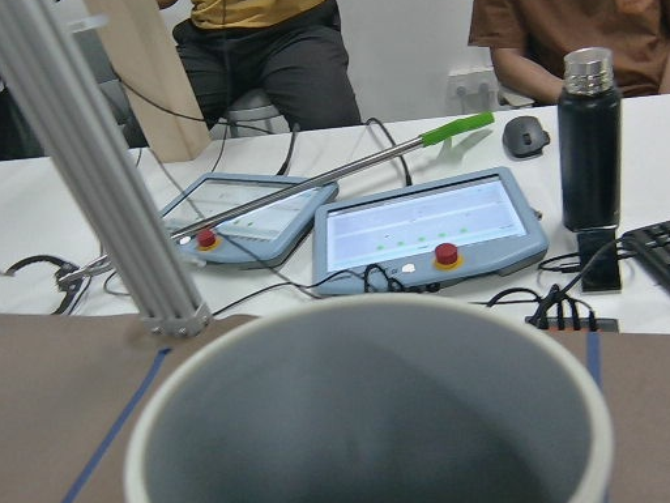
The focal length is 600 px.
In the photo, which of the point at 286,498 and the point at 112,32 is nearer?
the point at 286,498

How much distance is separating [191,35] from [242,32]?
153 millimetres

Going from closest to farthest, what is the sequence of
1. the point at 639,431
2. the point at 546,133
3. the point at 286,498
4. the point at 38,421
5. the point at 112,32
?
the point at 286,498
the point at 639,431
the point at 38,421
the point at 546,133
the point at 112,32

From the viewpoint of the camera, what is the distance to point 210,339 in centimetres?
60.7

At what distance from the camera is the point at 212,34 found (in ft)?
5.081

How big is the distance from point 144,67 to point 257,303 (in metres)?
0.626

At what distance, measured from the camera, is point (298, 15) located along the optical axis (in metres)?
1.515

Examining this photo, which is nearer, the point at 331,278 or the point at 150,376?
the point at 150,376

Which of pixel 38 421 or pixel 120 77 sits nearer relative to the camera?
pixel 38 421

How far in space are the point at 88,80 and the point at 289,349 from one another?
0.414 metres

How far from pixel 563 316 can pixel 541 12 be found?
103.3 cm

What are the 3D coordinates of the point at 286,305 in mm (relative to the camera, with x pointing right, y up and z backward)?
(-64, -71, -798)

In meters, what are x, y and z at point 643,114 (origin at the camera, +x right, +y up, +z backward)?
(0.505, 0.225, -0.988)

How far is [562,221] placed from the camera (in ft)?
2.641

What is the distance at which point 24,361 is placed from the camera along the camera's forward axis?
26.00 inches

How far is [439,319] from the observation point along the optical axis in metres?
0.146

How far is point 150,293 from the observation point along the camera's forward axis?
23.52 inches

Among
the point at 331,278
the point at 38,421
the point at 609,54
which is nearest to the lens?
the point at 38,421

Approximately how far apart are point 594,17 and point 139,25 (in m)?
0.994

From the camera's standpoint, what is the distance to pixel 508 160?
97.0cm

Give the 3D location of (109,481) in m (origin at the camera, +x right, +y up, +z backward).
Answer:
(-0.188, -0.191, -0.500)

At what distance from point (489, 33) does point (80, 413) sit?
4.163 feet

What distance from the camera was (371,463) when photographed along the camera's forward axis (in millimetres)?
165
